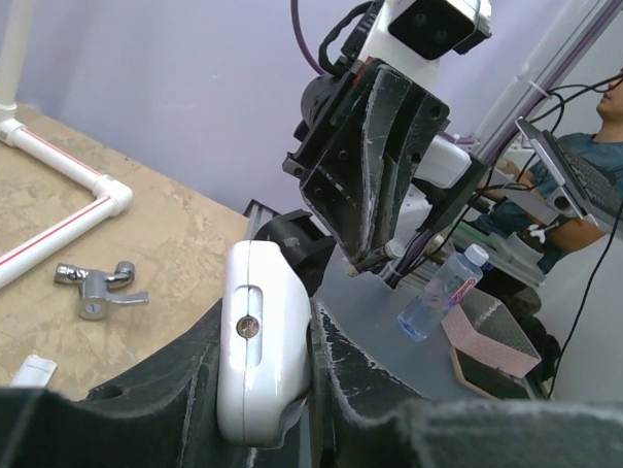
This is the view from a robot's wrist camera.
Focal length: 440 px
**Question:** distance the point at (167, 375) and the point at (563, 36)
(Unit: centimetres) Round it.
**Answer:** 81

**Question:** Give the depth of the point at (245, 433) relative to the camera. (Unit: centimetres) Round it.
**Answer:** 10

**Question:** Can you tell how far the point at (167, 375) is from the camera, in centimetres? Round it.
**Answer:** 8

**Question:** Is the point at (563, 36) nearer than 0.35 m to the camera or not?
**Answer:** no

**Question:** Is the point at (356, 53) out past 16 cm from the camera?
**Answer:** yes

